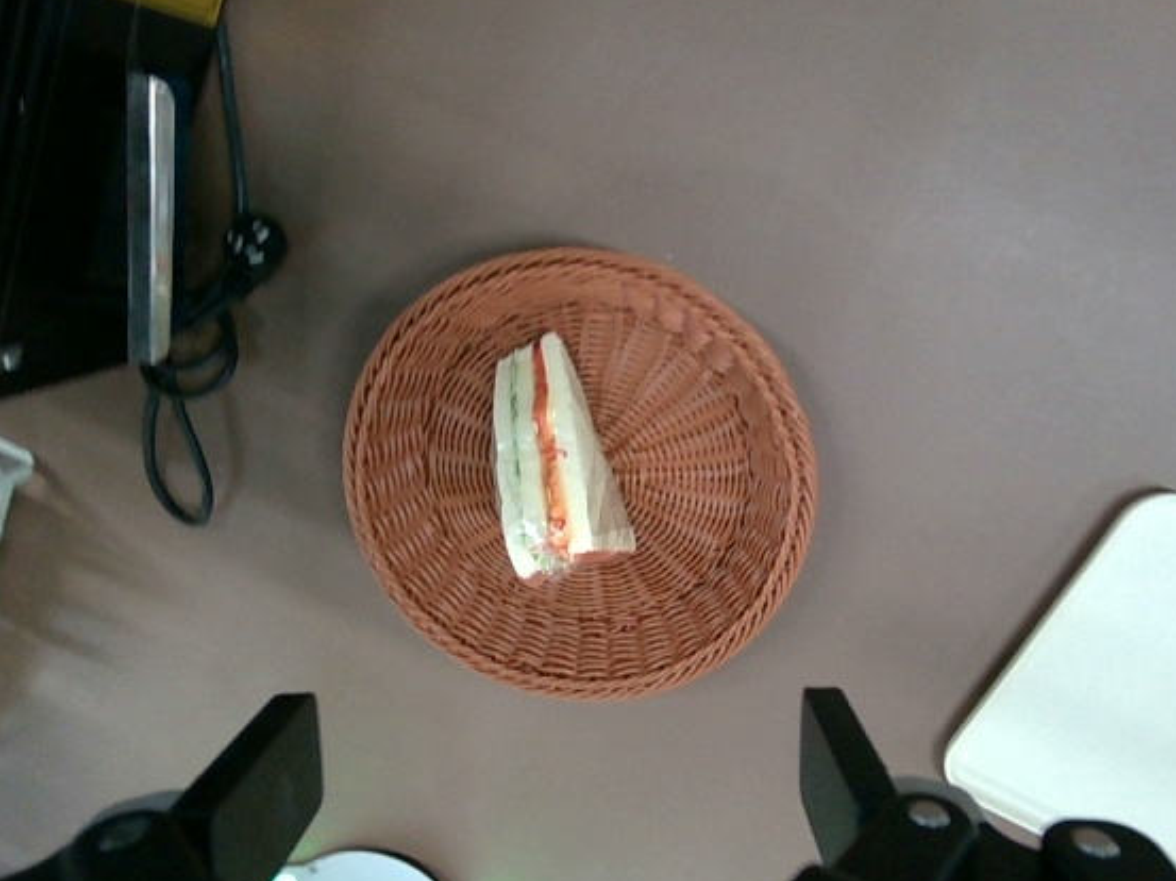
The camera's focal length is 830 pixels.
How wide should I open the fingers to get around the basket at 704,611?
11.4 in
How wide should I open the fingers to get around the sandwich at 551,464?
2.5 in
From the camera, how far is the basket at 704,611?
21.6 in
